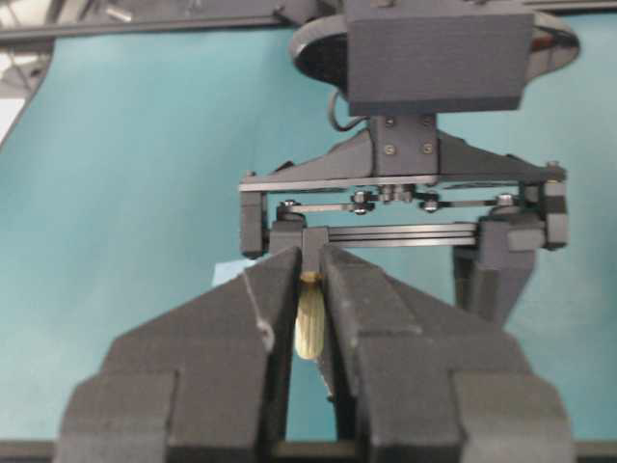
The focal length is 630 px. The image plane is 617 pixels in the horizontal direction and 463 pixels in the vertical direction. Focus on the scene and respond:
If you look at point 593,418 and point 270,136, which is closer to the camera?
point 593,418

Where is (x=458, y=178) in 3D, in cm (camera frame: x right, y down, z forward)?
(6.6, -2.6, 27.1)

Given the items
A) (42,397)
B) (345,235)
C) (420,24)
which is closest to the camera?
(420,24)

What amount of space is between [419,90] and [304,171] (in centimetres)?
8.5

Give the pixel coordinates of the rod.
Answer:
(308, 323)

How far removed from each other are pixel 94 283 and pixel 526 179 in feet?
0.907

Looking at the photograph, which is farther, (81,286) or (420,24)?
(81,286)

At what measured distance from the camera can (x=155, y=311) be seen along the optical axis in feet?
1.285

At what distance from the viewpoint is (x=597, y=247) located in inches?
14.82

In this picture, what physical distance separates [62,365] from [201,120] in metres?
0.206

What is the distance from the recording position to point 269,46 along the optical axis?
20.09 inches

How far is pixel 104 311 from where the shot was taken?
1.301ft

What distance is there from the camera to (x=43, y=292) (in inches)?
16.27

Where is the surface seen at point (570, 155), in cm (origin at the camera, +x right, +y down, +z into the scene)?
(17.9, -5.7, 42.3)

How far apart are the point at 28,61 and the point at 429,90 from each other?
19.37 inches

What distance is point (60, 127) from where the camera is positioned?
0.496 metres

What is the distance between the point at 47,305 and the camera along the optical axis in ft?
1.335

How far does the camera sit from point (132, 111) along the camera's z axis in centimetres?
49.3
